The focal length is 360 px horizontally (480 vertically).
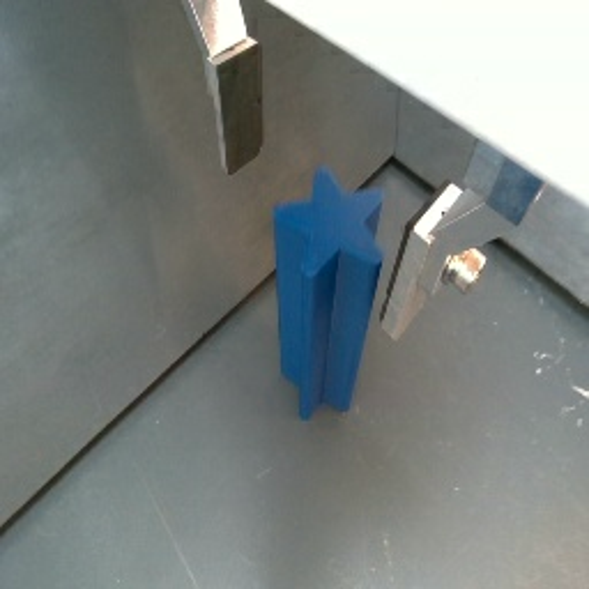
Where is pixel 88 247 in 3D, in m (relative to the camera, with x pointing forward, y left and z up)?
(0.187, 0.104, 0.020)

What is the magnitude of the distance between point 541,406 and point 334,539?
13.4 centimetres

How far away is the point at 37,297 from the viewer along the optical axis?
0.580 ft

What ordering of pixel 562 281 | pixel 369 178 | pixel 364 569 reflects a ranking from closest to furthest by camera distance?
pixel 364 569 → pixel 562 281 → pixel 369 178

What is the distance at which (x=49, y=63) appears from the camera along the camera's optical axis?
175 millimetres

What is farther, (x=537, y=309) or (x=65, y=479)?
(x=537, y=309)

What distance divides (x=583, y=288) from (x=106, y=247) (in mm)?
289

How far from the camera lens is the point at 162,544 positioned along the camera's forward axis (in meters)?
0.177

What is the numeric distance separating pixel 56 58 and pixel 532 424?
0.291m

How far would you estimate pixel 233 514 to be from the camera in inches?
7.20

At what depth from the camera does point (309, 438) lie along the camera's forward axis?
0.200m

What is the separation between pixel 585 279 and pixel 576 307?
0.016m

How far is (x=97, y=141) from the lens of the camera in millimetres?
187

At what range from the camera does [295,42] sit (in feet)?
0.789

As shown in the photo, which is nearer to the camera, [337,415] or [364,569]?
[364,569]

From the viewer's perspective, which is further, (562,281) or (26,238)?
(562,281)

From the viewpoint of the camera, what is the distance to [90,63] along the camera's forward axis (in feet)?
0.602

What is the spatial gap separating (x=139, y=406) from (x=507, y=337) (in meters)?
0.229

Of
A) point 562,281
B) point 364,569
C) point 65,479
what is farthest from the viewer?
point 562,281

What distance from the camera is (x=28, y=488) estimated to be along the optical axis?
17.9 cm

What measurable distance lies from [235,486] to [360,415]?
75mm

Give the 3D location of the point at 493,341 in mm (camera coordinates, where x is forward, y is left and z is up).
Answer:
(226, -130, -21)

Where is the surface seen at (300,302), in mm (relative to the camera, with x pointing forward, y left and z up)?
(158, -6, -2)
